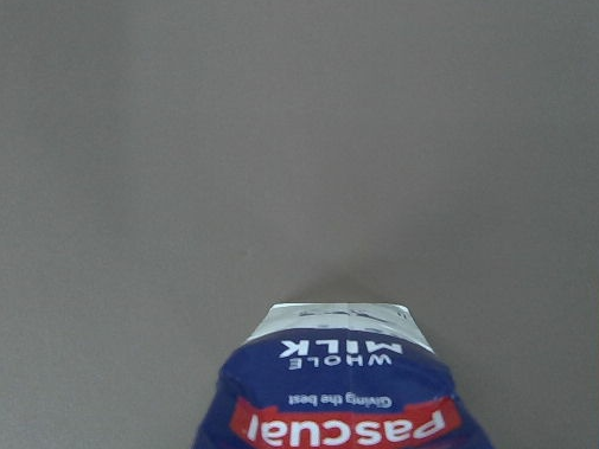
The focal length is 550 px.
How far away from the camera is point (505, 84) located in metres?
0.293

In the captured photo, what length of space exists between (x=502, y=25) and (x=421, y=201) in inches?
4.06

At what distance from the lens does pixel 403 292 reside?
29.5cm

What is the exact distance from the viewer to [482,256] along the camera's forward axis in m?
0.292

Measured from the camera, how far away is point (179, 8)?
30.6 cm

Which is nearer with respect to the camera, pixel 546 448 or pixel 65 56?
pixel 546 448

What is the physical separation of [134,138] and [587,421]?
0.287 meters

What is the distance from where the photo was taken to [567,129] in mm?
291

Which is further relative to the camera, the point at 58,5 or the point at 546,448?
the point at 58,5

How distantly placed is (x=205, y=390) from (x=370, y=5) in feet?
0.747

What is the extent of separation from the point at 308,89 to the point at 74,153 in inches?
5.31

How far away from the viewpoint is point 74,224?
307 millimetres

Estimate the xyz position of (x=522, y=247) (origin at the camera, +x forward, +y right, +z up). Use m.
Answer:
(0.291, 0.118, -0.012)

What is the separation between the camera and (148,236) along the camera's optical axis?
30.4 cm

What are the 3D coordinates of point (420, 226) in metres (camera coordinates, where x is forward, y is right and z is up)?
(0.295, 0.065, -0.001)

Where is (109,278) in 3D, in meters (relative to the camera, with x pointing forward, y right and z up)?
(0.305, -0.105, -0.030)

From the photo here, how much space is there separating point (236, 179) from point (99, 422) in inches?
6.09

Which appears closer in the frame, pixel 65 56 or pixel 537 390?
pixel 537 390

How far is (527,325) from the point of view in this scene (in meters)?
0.290

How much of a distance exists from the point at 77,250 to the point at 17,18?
0.444 ft

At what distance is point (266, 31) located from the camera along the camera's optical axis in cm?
30.3
